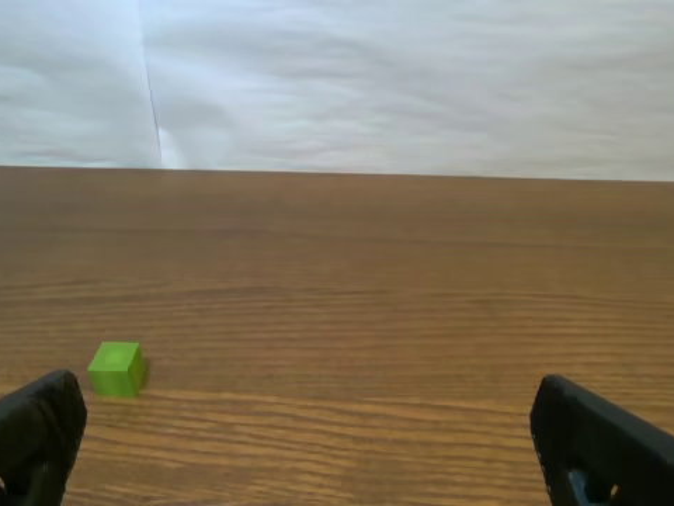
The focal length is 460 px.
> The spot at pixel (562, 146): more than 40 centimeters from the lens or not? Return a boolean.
True
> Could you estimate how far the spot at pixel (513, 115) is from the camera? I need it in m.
0.606 meters
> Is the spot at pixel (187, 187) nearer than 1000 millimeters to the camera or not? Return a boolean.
True
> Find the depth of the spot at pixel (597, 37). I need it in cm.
55.7 centimeters
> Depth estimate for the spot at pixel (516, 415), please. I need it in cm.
30.7 centimeters
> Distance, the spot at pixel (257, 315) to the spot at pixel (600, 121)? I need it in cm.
51.5 centimeters
